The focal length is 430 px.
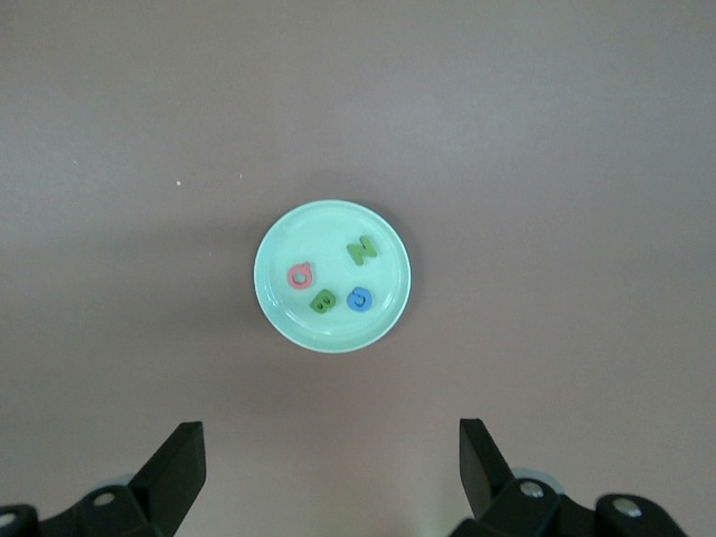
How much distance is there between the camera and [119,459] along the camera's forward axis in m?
0.646

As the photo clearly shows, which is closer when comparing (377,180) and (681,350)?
(377,180)

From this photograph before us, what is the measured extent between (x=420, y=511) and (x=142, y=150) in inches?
25.37

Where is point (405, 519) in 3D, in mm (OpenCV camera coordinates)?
(69, 382, 658)

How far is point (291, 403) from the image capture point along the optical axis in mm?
617

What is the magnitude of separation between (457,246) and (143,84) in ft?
1.434

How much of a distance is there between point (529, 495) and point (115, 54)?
0.619 m

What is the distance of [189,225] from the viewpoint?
56.2 centimetres

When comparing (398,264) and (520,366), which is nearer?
(398,264)

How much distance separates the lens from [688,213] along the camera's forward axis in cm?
54.2

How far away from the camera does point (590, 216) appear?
1.794ft

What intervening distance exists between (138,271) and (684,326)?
0.737 metres

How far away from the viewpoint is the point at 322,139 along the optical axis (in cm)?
53.4

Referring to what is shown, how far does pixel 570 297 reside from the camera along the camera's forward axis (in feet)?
1.875

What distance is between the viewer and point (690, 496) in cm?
63.8

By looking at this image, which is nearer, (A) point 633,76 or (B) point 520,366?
(A) point 633,76

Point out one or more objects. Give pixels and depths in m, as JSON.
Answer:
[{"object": "green plate", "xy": [324, 231], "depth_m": 0.555}]

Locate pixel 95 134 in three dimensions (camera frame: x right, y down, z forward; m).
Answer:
(-0.332, -0.170, 0.538)
